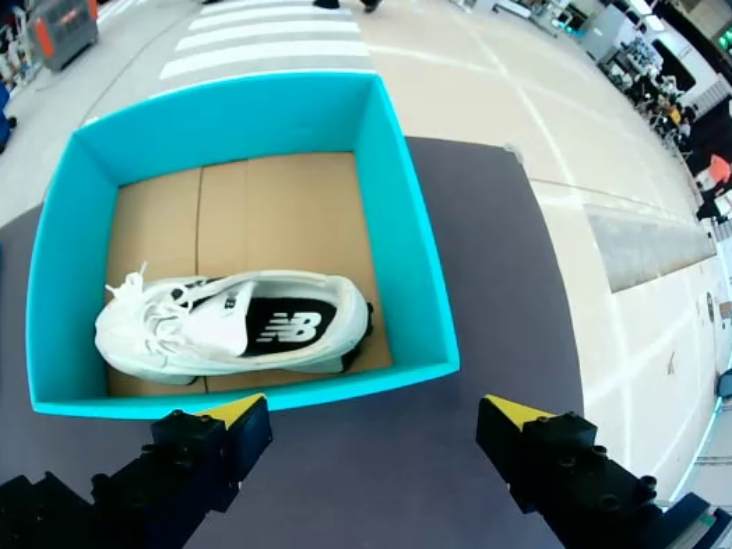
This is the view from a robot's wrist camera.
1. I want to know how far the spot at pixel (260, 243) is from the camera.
Around 32.5 cm.
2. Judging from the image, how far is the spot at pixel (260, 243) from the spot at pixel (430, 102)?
169.7 cm or so.
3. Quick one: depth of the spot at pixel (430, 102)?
I'd say 157.0 cm.
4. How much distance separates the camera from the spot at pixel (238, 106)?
That's 26.1 cm.
